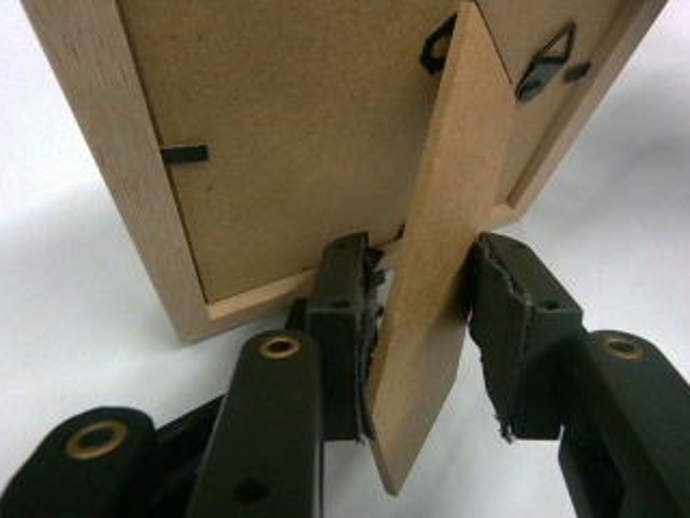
Of the spot at pixel (240, 59) and the spot at pixel (404, 128), the shallower in depth is the spot at pixel (240, 59).
The segment joining the spot at pixel (581, 376) and the fibreboard stand leg at (440, 216) has a length of 3.2 centimetres.
From the viewpoint of this photo, the fibreboard stand leg at (440, 216) is 7.7 centimetres away.
